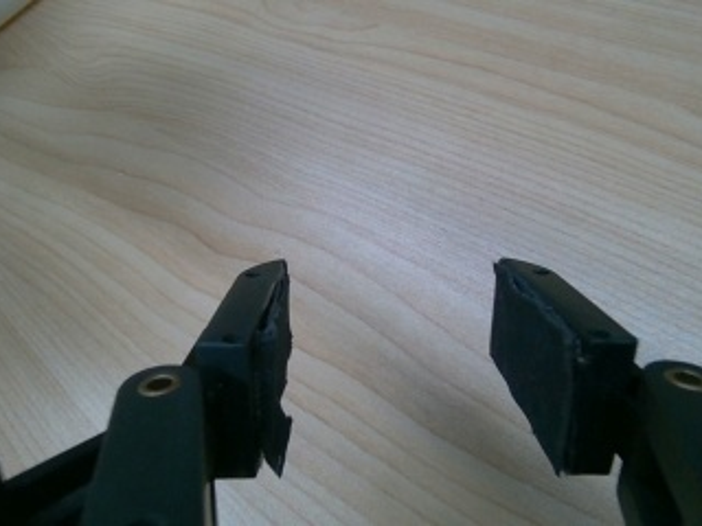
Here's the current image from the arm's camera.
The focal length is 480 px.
(1) what depth is the surface at <69, 163> at
a. 221 mm
b. 64 mm
c. 119 mm
Solution: a
(2) Distance of the surface at <453, 316> from the lens?
a. 146 mm
b. 262 mm
Solution: a
(3) What's the camera's distance to the surface at <44, 419>?
a. 160 mm
b. 111 mm
c. 231 mm
d. 77 mm
Solution: a
(4) How far does the camera sit from the surface at <512, 246>?
a. 153 mm
b. 288 mm
c. 81 mm
d. 543 mm
Solution: a
(5) Check whether the surface at <255, 23> lies at a greater depth than the surface at <99, 342>.
a. No
b. Yes
Solution: b
